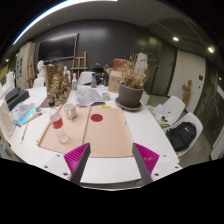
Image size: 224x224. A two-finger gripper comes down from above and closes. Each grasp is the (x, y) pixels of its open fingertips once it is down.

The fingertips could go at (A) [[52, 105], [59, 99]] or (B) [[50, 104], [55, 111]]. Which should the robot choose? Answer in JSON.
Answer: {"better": "B", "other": "finger_hits_object"}

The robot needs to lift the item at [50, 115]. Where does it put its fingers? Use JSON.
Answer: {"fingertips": [[47, 110], [58, 106]]}

